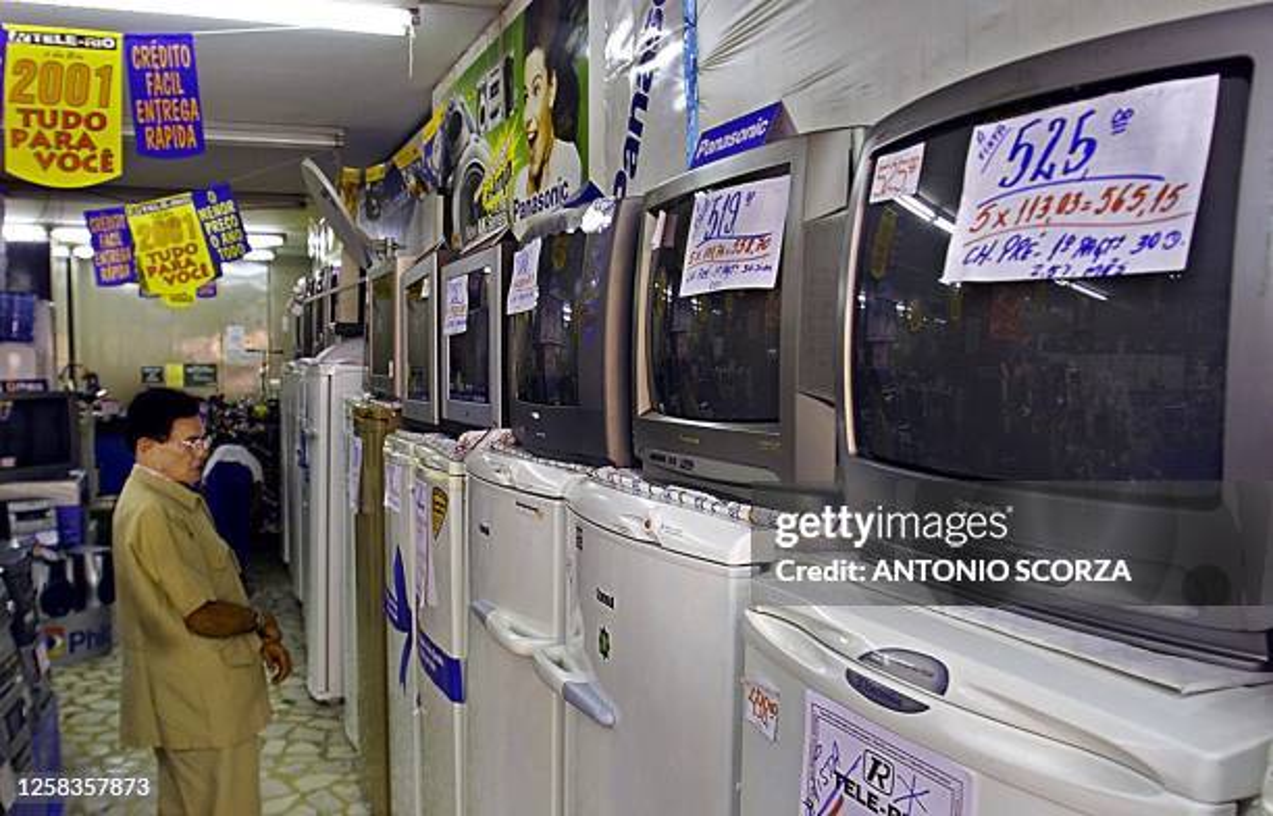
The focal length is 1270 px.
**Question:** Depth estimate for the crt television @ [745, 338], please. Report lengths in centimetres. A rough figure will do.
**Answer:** 171 centimetres

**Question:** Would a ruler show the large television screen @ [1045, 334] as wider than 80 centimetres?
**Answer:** No

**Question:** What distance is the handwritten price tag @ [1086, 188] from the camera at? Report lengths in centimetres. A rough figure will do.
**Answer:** 120 centimetres

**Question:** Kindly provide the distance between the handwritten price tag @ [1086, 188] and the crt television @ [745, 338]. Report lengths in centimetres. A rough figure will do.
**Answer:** 59 centimetres

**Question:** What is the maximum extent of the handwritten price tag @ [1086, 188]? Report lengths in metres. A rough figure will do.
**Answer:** 0.28 metres

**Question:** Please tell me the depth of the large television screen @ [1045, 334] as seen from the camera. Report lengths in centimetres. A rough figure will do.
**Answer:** 124 centimetres

